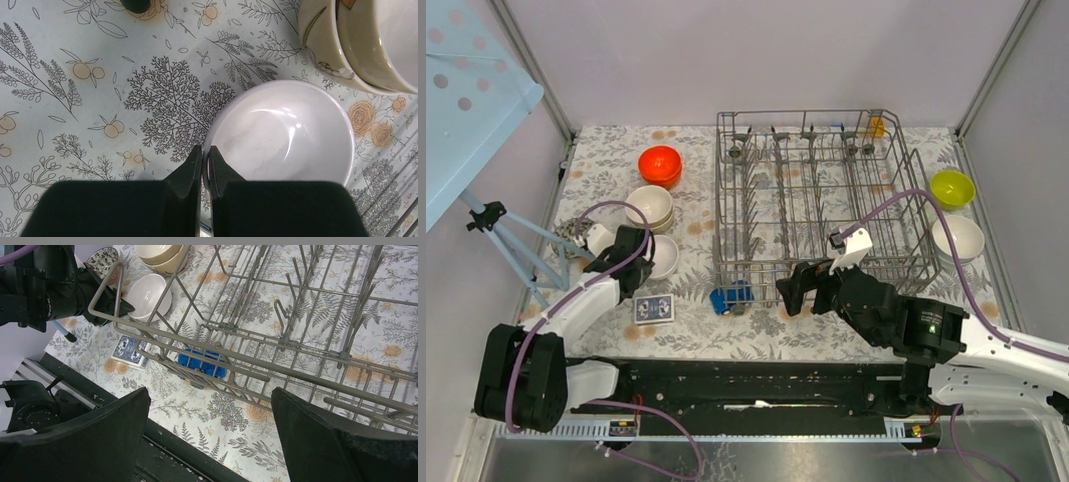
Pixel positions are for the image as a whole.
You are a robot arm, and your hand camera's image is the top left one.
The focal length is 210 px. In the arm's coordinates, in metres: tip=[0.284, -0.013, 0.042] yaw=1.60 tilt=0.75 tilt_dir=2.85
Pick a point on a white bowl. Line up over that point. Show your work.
White bowl: pixel (281, 131)
Going straight down, the gripper lands at: (196, 136)
Gap right in the image: about 0.064 m
Gap up in the image: about 0.007 m
Image right, in the arm's axes = (cos(yaw), sin(yaw)) = (cos(1.60), sin(1.60)) = (-0.029, 1.000)
Image up, in the arm's axes = (-sin(yaw), cos(yaw)) = (-1.000, -0.029)
Move = gap right * image right + gap up * image up = 0.064 * (-0.029, 1.000) + 0.007 * (-1.000, -0.029) = (-0.009, 0.064) m
Goal = tip + move = (0.284, -0.013) + (-0.009, 0.064) = (0.275, 0.051) m
Length of the move = sqrt((-0.009)^2 + 0.064^2) = 0.065 m
Lined up to begin with (within 0.02 m)? 0.065 >= 0.02, so no
